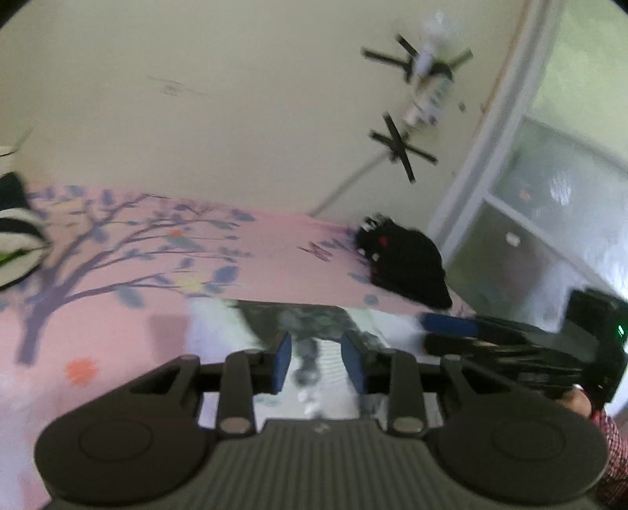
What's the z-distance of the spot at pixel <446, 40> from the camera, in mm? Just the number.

411

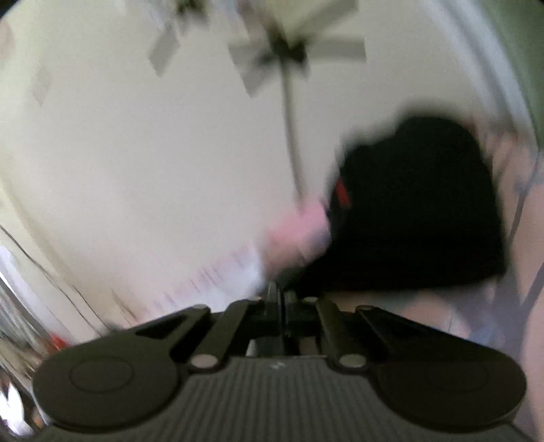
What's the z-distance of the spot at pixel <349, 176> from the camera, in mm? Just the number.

263

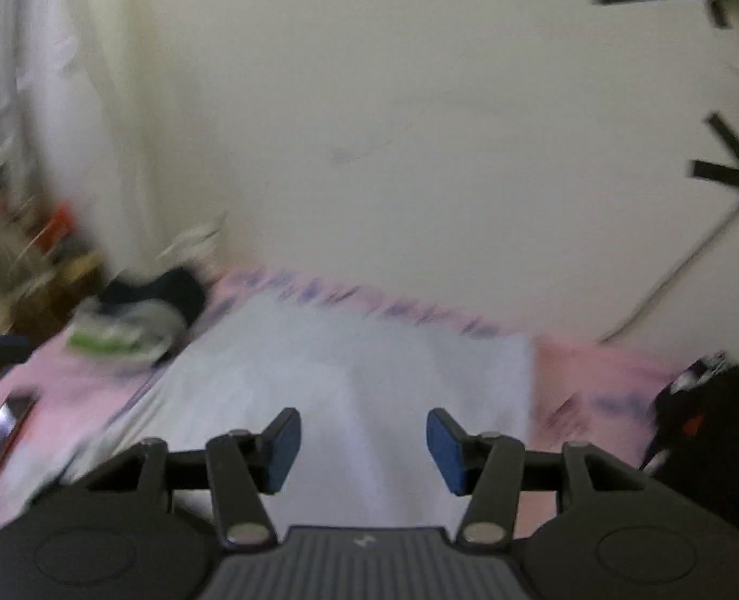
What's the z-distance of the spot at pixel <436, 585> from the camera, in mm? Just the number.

42

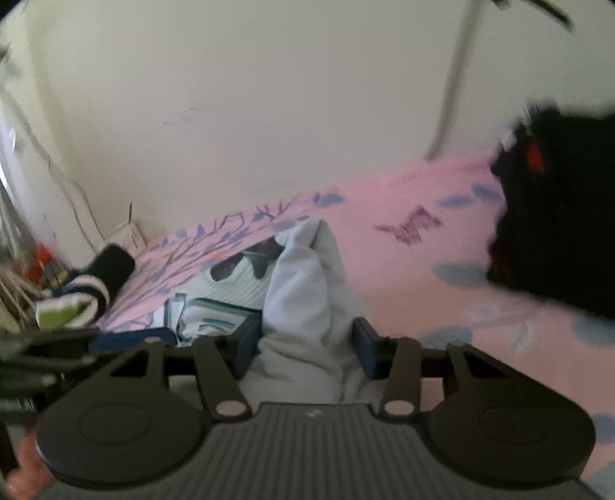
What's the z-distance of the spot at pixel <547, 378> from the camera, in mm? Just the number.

104

